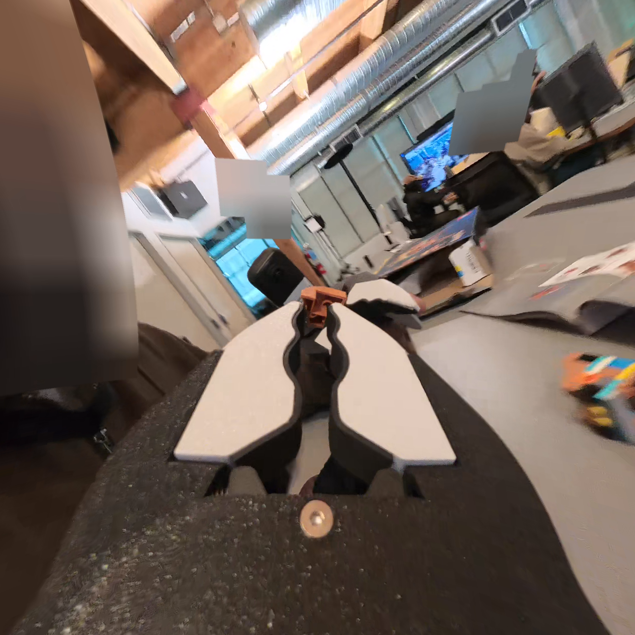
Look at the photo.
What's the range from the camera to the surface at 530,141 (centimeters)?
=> 188.5 cm or so.
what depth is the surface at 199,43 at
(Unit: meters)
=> Somewhere near 2.650 m.
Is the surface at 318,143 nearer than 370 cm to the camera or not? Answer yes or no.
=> no
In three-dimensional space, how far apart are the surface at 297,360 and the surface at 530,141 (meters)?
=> Roughly 2.563 m in a straight line.
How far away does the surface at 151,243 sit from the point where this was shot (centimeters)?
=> 310.8 cm.
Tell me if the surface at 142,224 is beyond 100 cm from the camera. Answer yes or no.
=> yes
